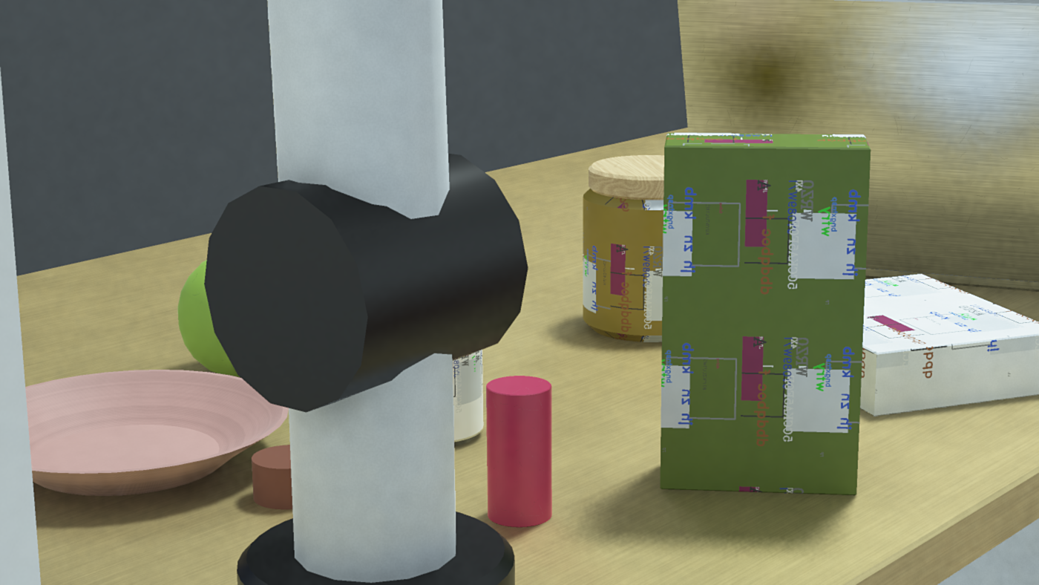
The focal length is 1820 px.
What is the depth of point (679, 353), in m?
0.889
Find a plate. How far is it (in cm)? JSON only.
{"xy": [141, 429], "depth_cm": 99.1}
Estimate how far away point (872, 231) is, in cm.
130.2
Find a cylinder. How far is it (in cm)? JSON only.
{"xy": [519, 450], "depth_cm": 85.0}
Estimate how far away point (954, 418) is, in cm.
101.2
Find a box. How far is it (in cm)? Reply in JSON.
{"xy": [942, 347], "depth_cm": 102.0}
